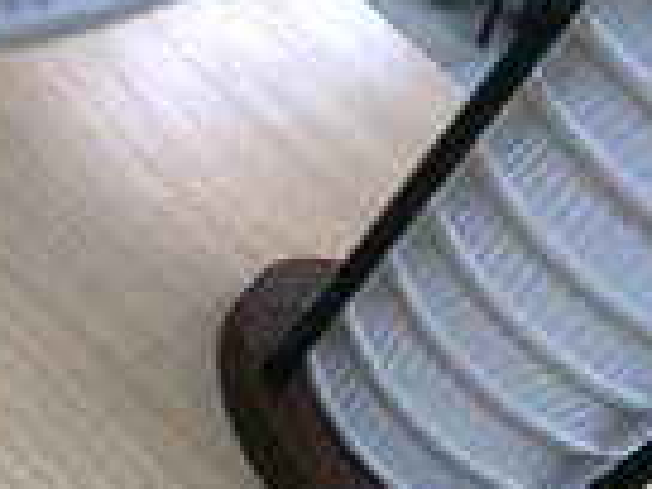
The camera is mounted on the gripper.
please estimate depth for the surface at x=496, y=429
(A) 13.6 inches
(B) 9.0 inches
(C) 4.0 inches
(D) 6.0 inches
(B) 9.0 inches

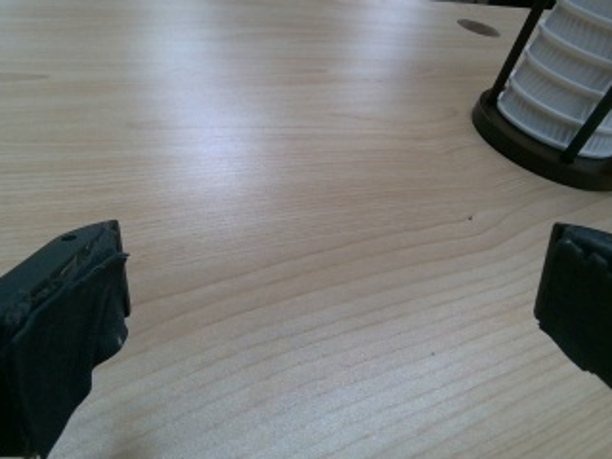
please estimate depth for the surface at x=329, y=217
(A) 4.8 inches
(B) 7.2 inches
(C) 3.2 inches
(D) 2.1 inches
(B) 7.2 inches

